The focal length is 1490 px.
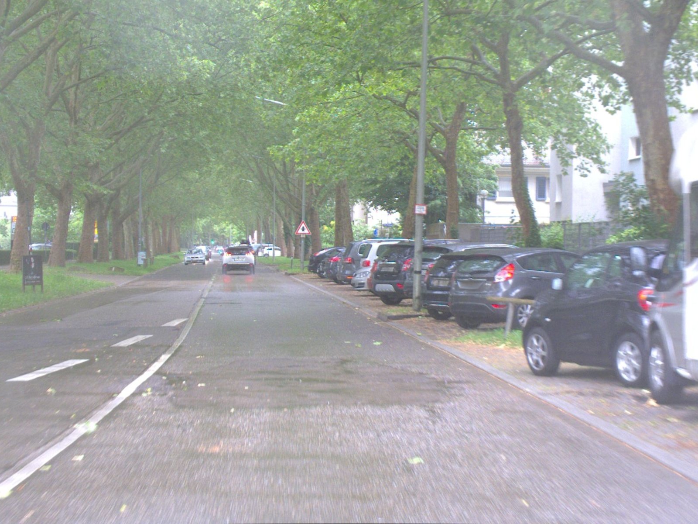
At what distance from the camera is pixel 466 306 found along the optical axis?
2686cm

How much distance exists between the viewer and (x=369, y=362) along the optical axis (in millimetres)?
20161

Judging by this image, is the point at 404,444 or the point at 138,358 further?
the point at 138,358

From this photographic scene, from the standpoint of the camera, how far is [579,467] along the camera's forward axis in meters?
10.6

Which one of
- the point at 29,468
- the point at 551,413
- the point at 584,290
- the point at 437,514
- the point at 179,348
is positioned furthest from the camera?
the point at 179,348

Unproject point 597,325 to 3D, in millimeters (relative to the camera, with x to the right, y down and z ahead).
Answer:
(2752, 706, 16587)

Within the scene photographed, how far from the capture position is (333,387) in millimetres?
16140

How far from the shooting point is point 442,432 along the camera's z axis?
40.8ft

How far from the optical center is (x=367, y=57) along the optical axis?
37.6 m

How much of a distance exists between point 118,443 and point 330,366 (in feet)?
25.8

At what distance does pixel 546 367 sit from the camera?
17.5 m

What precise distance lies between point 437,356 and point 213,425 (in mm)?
8561

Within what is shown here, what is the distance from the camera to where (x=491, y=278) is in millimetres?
26039

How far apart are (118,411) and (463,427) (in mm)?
3423

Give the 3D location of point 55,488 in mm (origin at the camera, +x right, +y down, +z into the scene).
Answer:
(-1847, 1414, 9406)

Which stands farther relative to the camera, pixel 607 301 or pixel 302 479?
pixel 607 301

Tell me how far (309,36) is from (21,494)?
115ft

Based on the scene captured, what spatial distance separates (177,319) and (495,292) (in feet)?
28.8

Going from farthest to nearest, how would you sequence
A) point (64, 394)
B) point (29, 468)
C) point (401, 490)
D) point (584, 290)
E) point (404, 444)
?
point (584, 290), point (64, 394), point (404, 444), point (29, 468), point (401, 490)

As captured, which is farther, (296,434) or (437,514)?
(296,434)

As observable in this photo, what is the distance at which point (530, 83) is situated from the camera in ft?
138

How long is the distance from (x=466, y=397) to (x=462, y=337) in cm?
975

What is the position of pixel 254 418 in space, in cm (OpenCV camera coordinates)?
(-85, 141, 1353)
